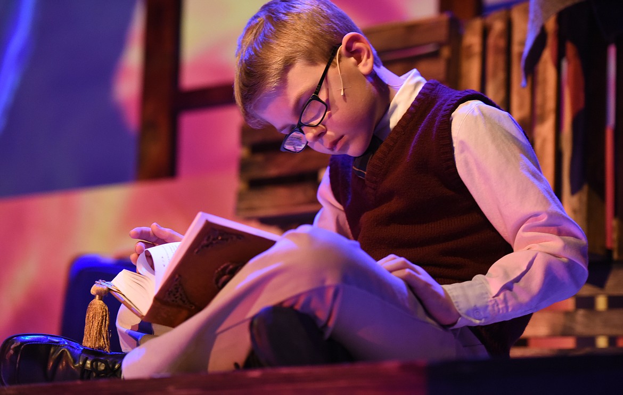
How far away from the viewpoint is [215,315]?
106 centimetres

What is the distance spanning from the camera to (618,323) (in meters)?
2.11

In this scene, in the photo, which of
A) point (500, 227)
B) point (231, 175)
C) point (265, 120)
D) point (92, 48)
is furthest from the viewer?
point (92, 48)

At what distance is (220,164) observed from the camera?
3961 mm

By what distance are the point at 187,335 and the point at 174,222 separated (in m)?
2.90

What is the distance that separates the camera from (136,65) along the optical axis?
14.4ft

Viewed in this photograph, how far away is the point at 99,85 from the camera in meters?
4.50

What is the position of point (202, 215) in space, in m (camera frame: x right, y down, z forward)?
(-0.17, 0.03, 1.08)

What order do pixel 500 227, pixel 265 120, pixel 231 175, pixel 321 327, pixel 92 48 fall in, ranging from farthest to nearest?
pixel 92 48, pixel 231 175, pixel 265 120, pixel 500 227, pixel 321 327

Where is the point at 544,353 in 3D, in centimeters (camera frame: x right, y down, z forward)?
(73, 49, 223)

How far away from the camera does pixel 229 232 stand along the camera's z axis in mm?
1096

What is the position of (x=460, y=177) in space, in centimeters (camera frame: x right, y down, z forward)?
(30, -4, 141)

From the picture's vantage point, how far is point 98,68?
4.53 metres

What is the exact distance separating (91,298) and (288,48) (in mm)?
969

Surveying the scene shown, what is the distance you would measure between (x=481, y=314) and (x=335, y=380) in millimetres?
419

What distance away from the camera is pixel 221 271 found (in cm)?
115

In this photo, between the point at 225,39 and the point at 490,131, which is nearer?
the point at 490,131

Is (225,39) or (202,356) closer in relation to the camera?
(202,356)

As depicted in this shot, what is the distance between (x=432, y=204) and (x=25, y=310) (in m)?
3.46

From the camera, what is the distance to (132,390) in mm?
981

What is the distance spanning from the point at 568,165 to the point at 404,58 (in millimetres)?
784

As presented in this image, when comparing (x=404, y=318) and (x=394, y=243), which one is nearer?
(x=404, y=318)

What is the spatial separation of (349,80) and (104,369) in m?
0.75
